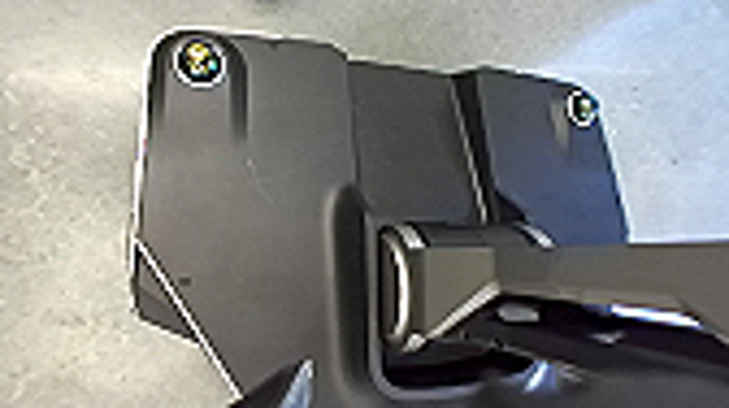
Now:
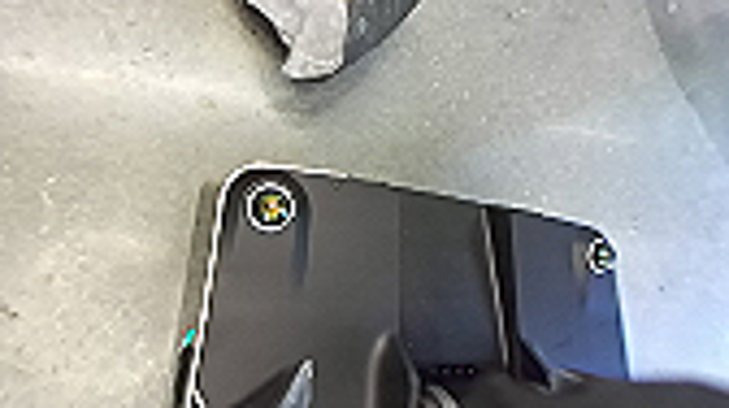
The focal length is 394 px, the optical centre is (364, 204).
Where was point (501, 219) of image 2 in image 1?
[465, 82]
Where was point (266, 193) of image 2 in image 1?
[191, 44]
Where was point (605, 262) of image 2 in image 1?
[587, 114]
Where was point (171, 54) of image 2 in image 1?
out of view
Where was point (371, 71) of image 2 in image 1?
out of view
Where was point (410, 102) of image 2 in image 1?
out of view
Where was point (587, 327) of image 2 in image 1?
[573, 178]
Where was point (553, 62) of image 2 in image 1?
out of view
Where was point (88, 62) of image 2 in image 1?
out of view
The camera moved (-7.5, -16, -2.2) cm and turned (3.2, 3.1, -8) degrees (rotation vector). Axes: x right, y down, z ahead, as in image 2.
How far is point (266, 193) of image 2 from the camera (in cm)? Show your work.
Match in image 1: (191, 44)
Lens distortion: small
With the camera's turn undone = (191, 44) rotated by (-3.2, -3.1, 8) degrees = (192, 42)
Shift in y = 42 − 193 = -151 px
Pixels from centre = 42 − 204 = -162 px
Depth = (focal length × move down − pixels from centre × move ahead) / shift = (394 × (-16) − (-162) × (-2.2)) / (-151) = (-6304 − 356.4) / (-151) = -6660.4 / (-151) = 44.1 cm
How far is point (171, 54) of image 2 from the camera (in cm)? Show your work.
Match in image 1: out of view, so can't triangulate
Depth ≈ 71.9 cm
